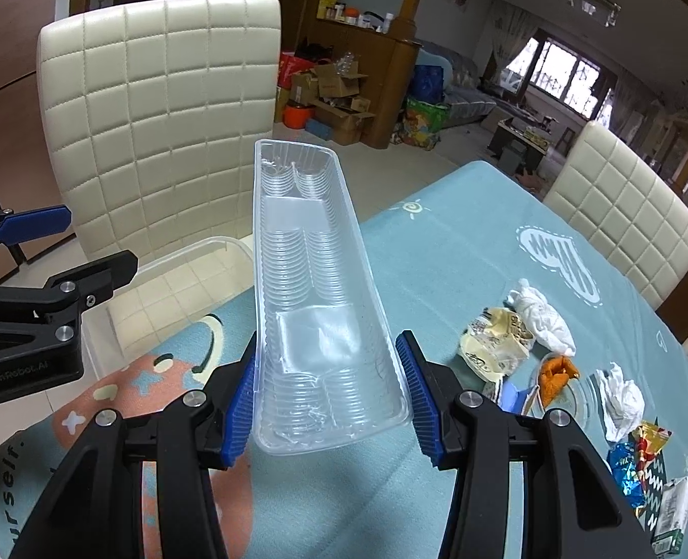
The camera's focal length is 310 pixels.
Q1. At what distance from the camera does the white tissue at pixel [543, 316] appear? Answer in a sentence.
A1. In camera coordinates, the white tissue at pixel [543, 316] has a depth of 23.7 centimetres.

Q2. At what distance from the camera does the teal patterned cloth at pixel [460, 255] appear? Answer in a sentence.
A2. In camera coordinates, the teal patterned cloth at pixel [460, 255] has a depth of 30.2 centimetres.

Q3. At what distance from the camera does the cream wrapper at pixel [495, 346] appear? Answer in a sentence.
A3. In camera coordinates, the cream wrapper at pixel [495, 346] has a depth of 18.8 centimetres.

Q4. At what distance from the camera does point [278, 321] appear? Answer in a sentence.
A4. In camera coordinates, point [278, 321] has a depth of 13.5 centimetres.

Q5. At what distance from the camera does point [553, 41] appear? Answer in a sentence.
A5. In camera coordinates, point [553, 41] has a depth of 316.4 centimetres.

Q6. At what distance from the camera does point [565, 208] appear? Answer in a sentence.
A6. In camera coordinates, point [565, 208] has a depth of 52.2 centimetres.

